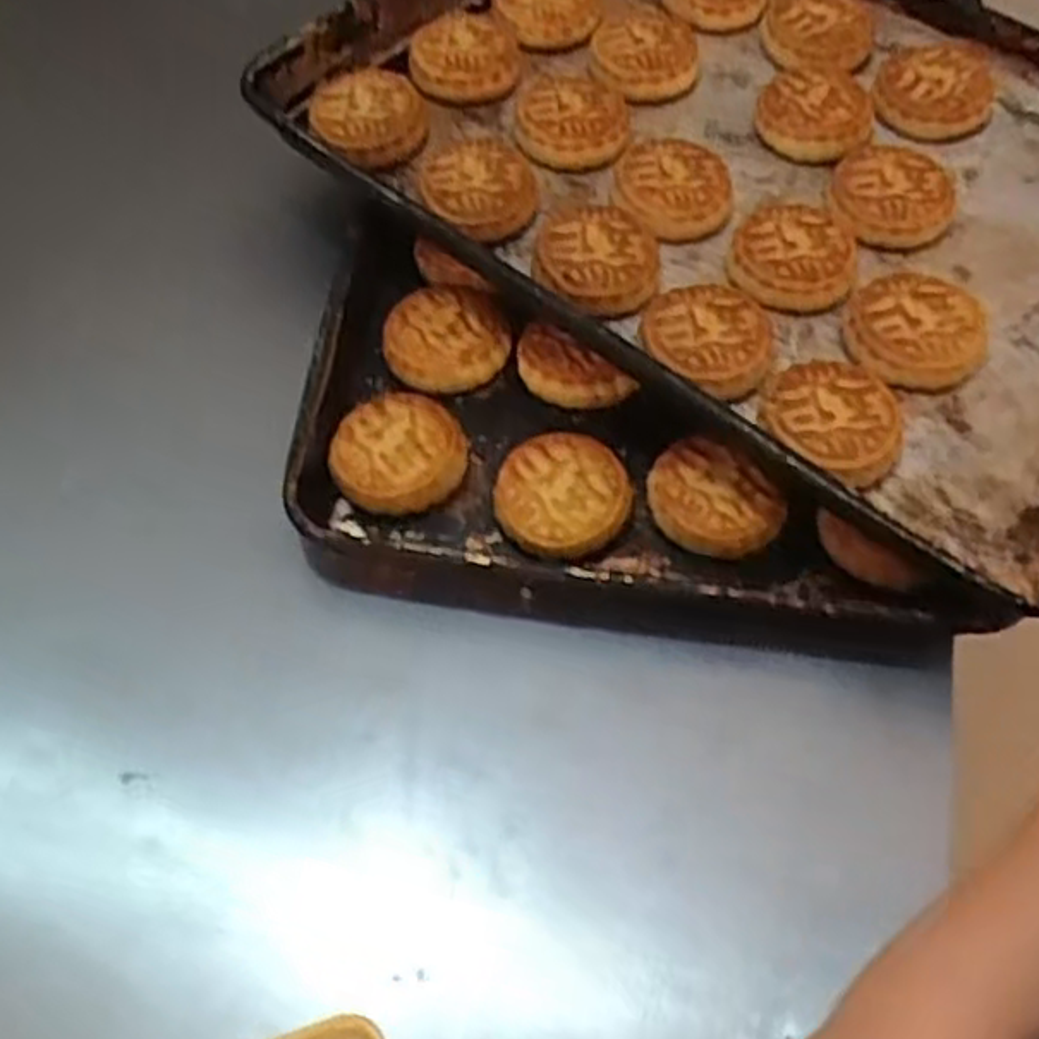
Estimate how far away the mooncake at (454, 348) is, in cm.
71.8
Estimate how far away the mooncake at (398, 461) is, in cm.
67.1
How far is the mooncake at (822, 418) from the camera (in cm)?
62.2
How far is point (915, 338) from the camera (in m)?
0.650
